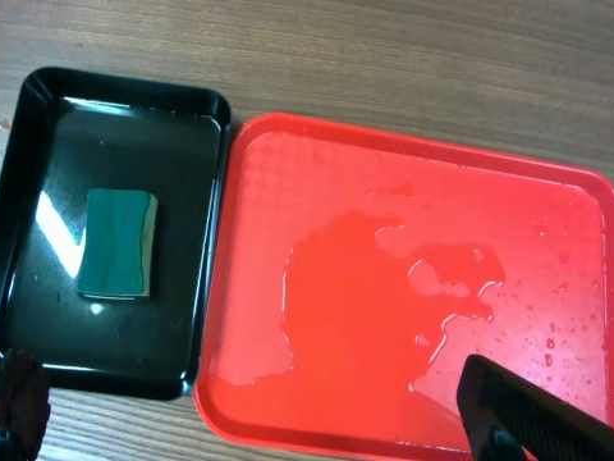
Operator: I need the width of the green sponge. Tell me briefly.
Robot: About 6 cm across.
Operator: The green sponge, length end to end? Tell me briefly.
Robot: Somewhere around 9 cm.
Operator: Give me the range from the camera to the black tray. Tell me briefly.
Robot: The black tray sits about 40 cm away.
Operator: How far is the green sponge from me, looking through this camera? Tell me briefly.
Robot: Its depth is about 35 cm.
